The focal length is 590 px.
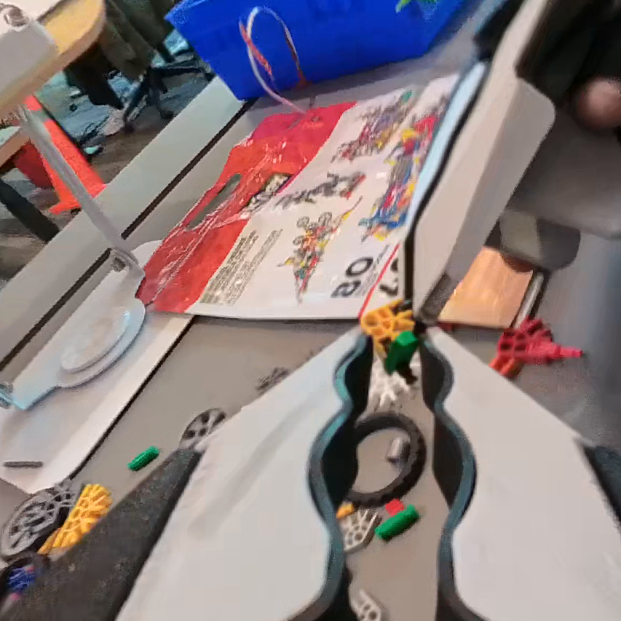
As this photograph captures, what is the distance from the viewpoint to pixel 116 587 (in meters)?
0.072

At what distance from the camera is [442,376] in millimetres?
112

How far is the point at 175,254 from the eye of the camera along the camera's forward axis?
1.629ft

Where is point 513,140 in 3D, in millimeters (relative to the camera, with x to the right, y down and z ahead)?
(52, -41, 150)

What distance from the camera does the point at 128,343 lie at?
0.436 metres

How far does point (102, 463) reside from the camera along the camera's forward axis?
361mm

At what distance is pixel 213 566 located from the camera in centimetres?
7.4

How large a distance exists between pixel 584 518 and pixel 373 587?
0.150 meters

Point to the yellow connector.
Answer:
(384,323)

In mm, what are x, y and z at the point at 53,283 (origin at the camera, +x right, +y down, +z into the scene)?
(-245, -18, 630)

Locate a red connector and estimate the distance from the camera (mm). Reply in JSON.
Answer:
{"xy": [529, 346], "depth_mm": 235}

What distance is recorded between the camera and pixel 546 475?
3.23 inches

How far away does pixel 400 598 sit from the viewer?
0.194 m
